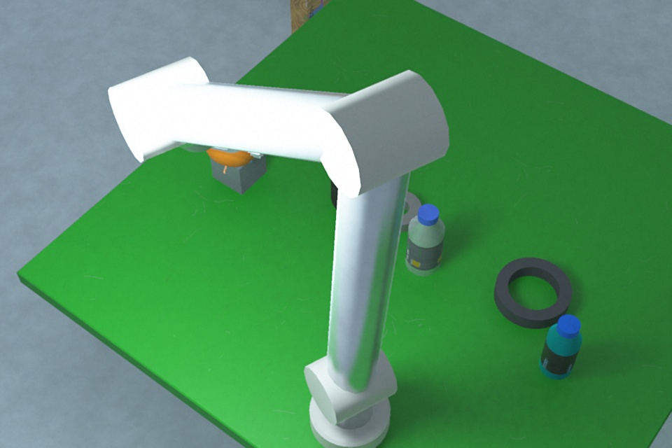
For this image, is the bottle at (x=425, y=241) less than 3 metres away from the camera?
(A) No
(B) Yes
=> B
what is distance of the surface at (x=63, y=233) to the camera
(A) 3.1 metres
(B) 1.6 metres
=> B
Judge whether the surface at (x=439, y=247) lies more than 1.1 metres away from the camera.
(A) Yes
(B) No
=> A
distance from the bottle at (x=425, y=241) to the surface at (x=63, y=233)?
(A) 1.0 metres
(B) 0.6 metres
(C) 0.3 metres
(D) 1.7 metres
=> B
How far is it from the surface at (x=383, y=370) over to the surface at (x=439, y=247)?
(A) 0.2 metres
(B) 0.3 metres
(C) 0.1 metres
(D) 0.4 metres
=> B
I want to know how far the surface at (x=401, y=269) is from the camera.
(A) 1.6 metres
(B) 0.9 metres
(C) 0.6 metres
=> A
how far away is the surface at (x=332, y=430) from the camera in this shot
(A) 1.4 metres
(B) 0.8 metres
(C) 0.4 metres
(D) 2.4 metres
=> A
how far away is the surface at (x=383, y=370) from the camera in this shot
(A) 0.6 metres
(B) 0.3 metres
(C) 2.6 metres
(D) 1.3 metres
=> D
